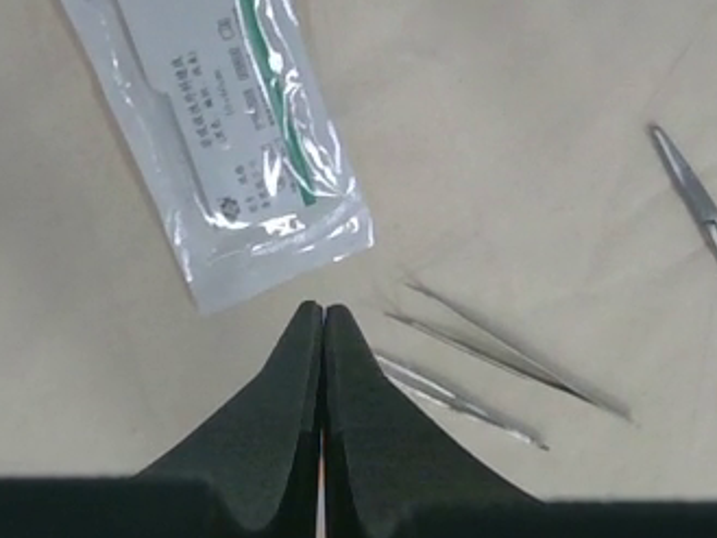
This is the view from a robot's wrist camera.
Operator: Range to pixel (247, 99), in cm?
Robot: 24.5 centimeters
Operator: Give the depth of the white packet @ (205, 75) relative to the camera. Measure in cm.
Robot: 24.0 centimeters
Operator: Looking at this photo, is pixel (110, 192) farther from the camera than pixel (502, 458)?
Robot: No
